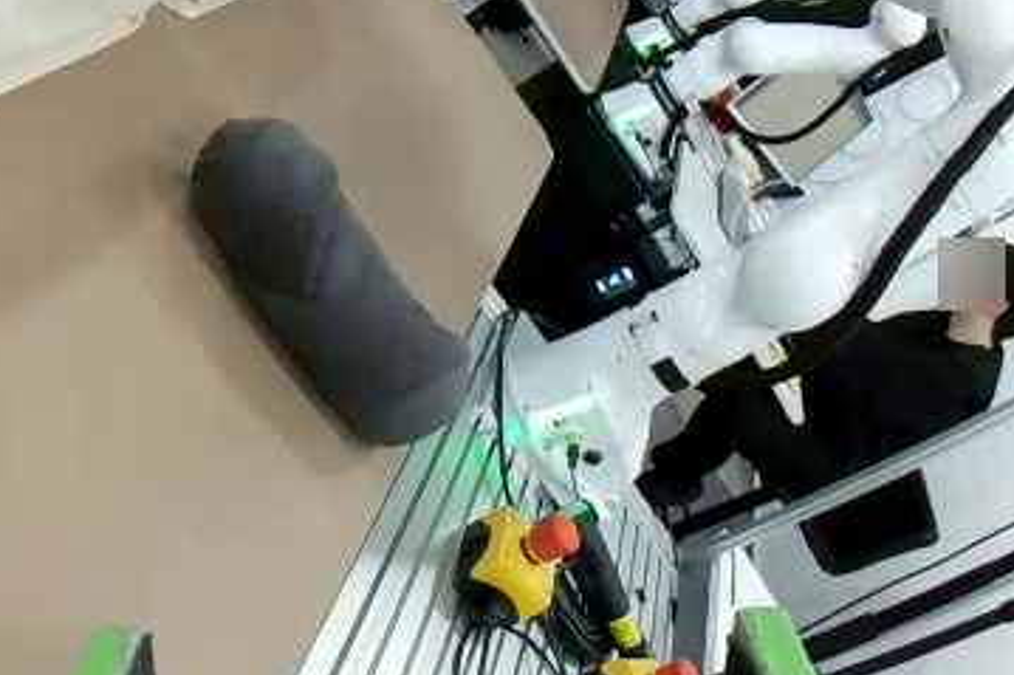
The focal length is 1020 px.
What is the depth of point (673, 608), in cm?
125.3
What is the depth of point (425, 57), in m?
0.988
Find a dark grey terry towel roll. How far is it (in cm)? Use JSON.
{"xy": [388, 371], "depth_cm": 57.0}
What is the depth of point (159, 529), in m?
0.450
